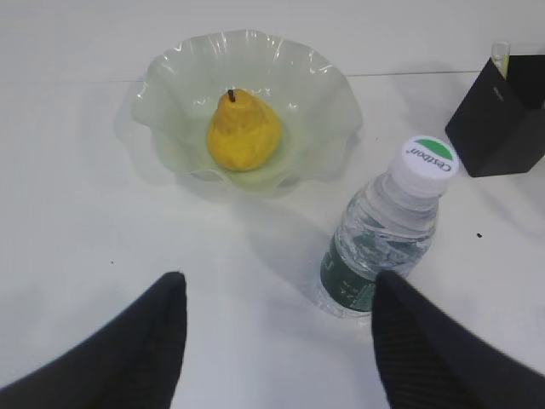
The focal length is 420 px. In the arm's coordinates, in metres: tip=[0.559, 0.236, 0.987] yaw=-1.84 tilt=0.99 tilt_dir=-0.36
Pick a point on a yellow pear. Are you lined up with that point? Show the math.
Yellow pear: pixel (243, 133)
Where the gripper would land, going straight down: below the picture
Offset right in the picture: about -0.008 m
Offset up in the picture: about 0.218 m
Picture right, in the arm's axes = (cos(yaw), sin(yaw)) = (cos(-1.84), sin(-1.84)) = (-0.266, -0.964)
Picture up, in the arm's axes = (-sin(yaw), cos(yaw)) = (0.964, -0.266)
Move = offset right * picture right + offset up * picture up = -0.008 * (-0.266, -0.964) + 0.218 * (0.964, -0.266) = (0.212, -0.050) m
Goal = tip + move = (0.559, 0.236) + (0.212, -0.050) = (0.771, 0.186) m
Length of the move = sqrt(0.212^2 + (-0.050)^2) = 0.218 m
Lined up (within 0.02 m)? 0.218 >= 0.02, so no
